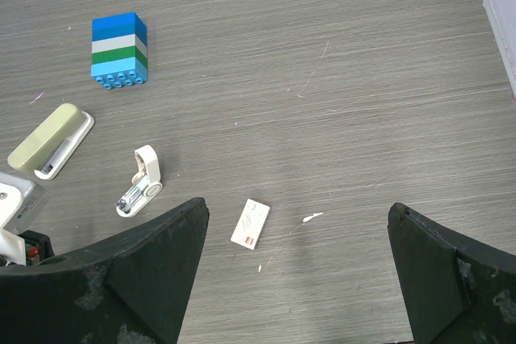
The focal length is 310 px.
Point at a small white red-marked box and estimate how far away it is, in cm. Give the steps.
Position in the image: (252, 218)
Endpoints: (241, 245), (259, 203)
Apparent size = sqrt((259 - 241)^2 + (245 - 203)^2) = 46 px
Real size: about 5.4 cm
Distance = focal length * real size / apparent size = 310 * 5.4 / 46 = 36.4 cm
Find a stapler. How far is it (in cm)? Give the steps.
Position in the image: (41, 154)
Endpoints: (25, 172), (85, 112)
Apparent size = sqrt((85 - 25)^2 + (172 - 112)^2) = 85 px
Real size: about 10.3 cm
Distance = focal length * real size / apparent size = 310 * 10.3 / 85 = 37.6 cm
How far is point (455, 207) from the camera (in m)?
0.378
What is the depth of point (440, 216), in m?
0.376
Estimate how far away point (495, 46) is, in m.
0.427
